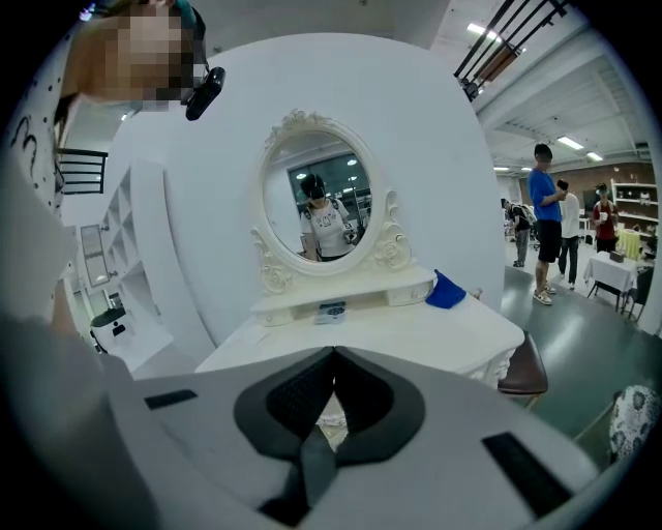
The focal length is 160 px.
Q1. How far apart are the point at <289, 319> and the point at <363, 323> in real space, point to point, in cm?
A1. approx 29.8 cm

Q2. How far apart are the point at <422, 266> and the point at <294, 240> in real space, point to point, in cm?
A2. approx 55.5 cm

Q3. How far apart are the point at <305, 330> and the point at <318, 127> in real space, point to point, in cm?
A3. approx 79.5 cm

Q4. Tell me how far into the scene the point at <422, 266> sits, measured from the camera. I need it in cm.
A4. 60.2 cm, roughly.

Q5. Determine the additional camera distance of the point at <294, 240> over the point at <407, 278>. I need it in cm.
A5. That's about 12.8 cm.

